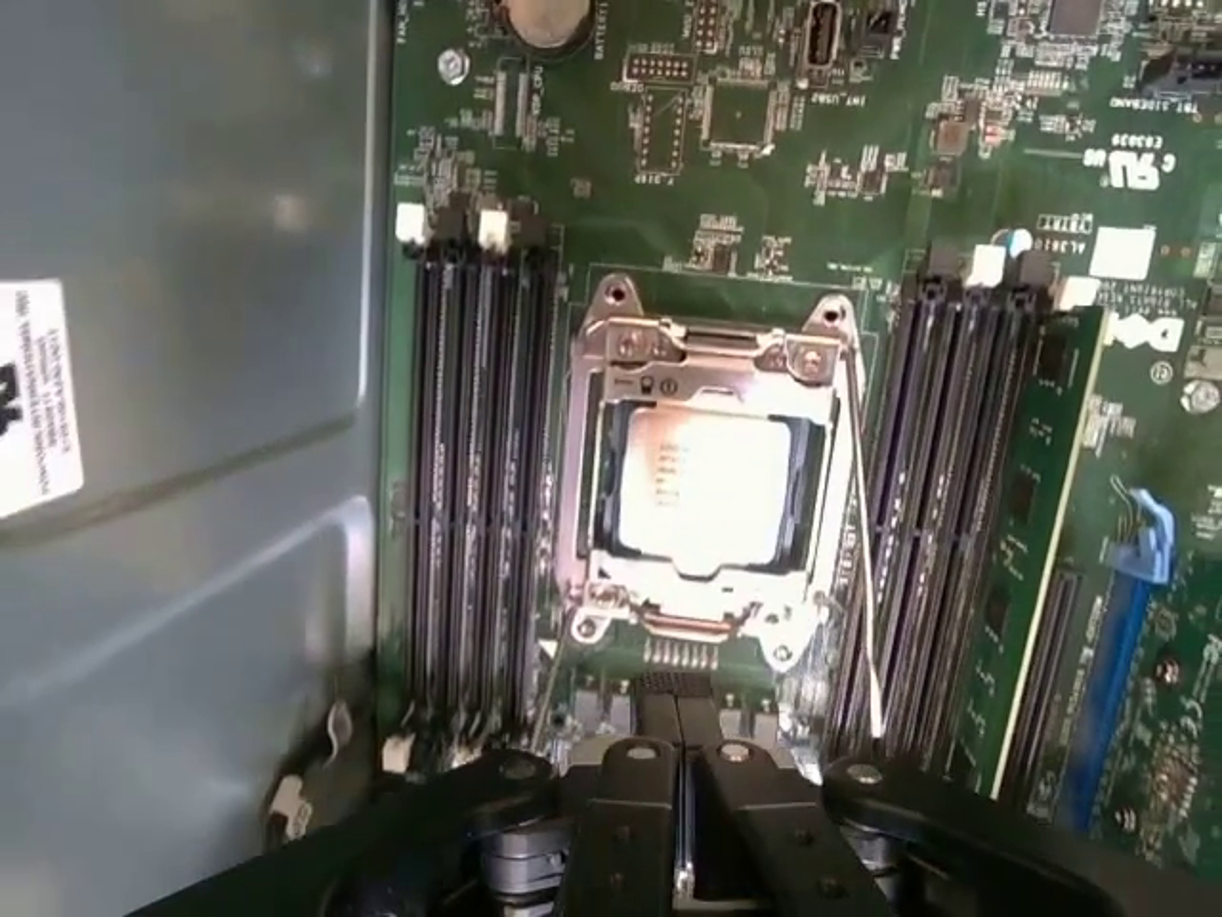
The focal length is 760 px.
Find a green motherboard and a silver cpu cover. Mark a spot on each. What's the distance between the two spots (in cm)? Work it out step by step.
Green motherboard: pixel (739, 161), depth ≈ 18.5 cm
Silver cpu cover: pixel (707, 486), depth ≈ 19.6 cm
Offset in the image plane ≈ 8.0 cm
Depth offset = 19.6 − 18.5 = 1.1 cm
Straight-line distance = √(offset in the image plane² + depth offset²) = √(8.0² + 1.1²) = 8.1 cm
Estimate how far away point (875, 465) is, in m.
0.196
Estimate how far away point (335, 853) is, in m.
0.087
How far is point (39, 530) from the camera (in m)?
0.103
